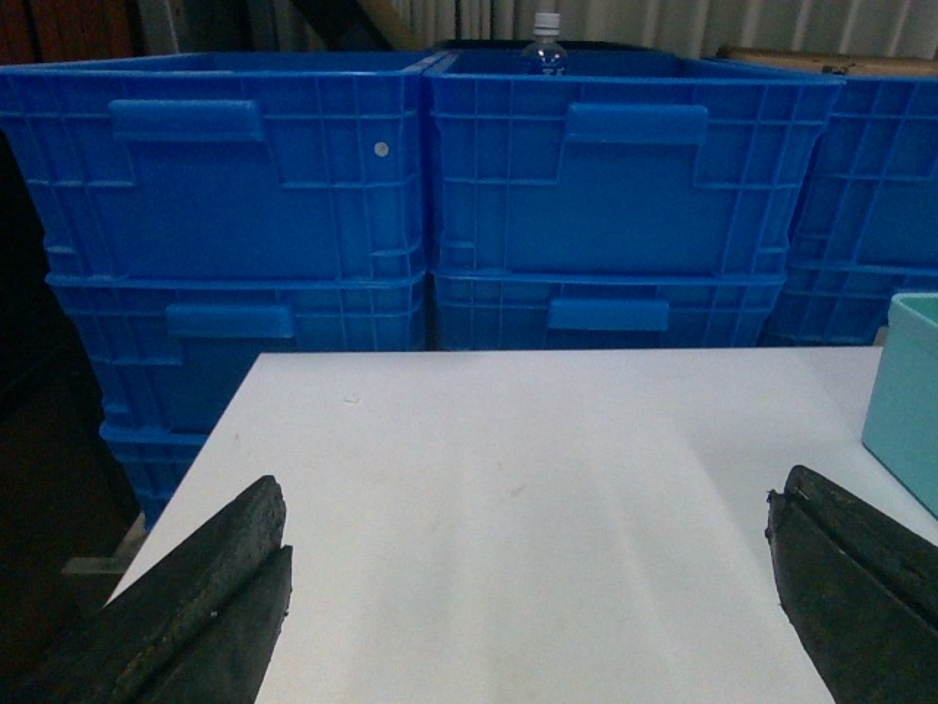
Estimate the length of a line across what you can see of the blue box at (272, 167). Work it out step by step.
Actual size ~ 29.4 cm
Edge pixels: (21, 167), (421, 167)
Size in the image = 421 - 21 = 400 px
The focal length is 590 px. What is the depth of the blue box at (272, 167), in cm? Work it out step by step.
Distance from the camera = focal length * actual size / size in the image = 590 * 29.4 / 400 = 43.4 cm
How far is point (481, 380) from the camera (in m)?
0.468
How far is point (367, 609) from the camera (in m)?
0.287
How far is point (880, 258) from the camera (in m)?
0.545
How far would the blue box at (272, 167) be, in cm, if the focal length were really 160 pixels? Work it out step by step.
Distance from the camera = focal length * actual size / size in the image = 160 * 29.4 / 400 = 11.8 cm
